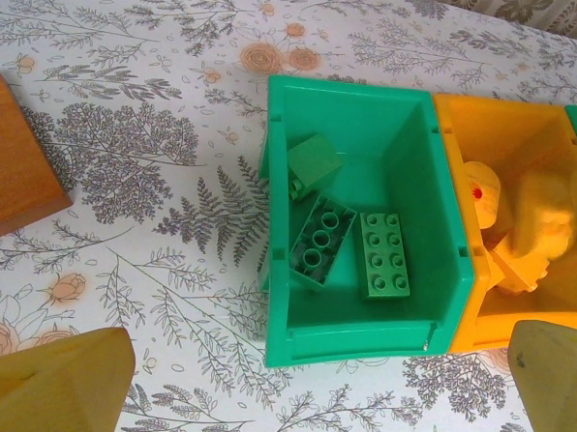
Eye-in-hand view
The orange bin at column 517, row 137 doesn't move. Which way, right or left, does the green rectangular plastic bin at column 381, row 129 need to travel in the image to reach it?
right
Using the orange bin at column 517, row 137 as the anchor, say whether the green lego at column 381, row 267 is right or left of it in the image.
left
Relative to the green brick at column 327, row 224, where is the green rectangular plastic bin at column 381, row 129 along the camera's left/right, up/down and forward/back axes? Give it in cm. Count right and up and forward as positive.
4.4, 7.5, 1.4
If the robot picked up the green rectangular plastic bin at column 381, row 129, which way would it have to carry it in the image to reach the green lego at column 381, row 267, down or up?
down
